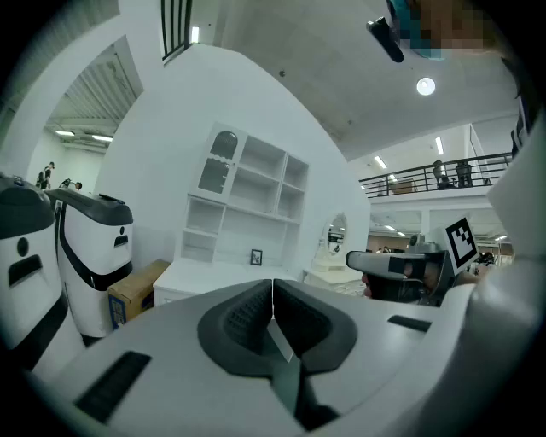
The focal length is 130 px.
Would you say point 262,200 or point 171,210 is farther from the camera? Point 262,200
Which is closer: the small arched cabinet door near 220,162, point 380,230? The small arched cabinet door near 220,162
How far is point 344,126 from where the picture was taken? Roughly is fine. 401 cm
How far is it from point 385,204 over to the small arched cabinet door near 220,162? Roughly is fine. 530 cm
